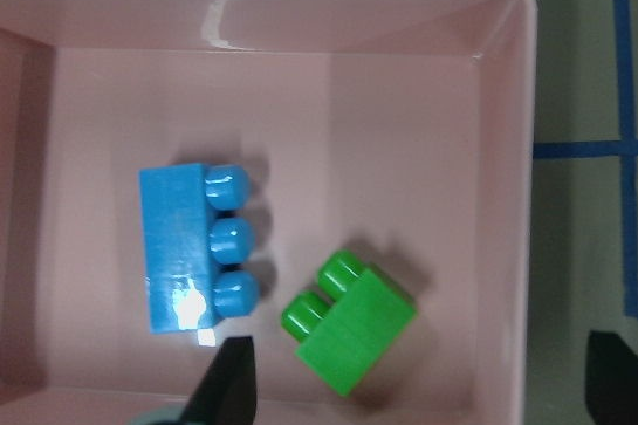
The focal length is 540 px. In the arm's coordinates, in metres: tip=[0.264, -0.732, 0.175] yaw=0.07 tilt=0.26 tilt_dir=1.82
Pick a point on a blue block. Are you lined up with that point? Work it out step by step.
Blue block: pixel (196, 288)
Spot straight below the gripper: (413, 286)
Error right in the picture: about -0.123 m
Error up in the picture: about 0.005 m
Picture right, in the arm's axes = (cos(yaw), sin(yaw)) = (cos(0.07), sin(0.07)) = (0.998, 0.070)
Picture up, in the arm's axes = (-sin(yaw), cos(yaw)) = (-0.070, 0.998)
Move = error right * picture right + error up * picture up = -0.123 * (0.998, 0.070) + 0.005 * (-0.070, 0.998) = (-0.123, -0.004) m
Goal = tip + move = (0.264, -0.732) + (-0.123, -0.004) = (0.141, -0.736) m
Distance to move = sqrt((-0.123)^2 + (-0.004)^2) = 0.123 m
Lined up (within 0.02 m)? 0.123 >= 0.02, so no
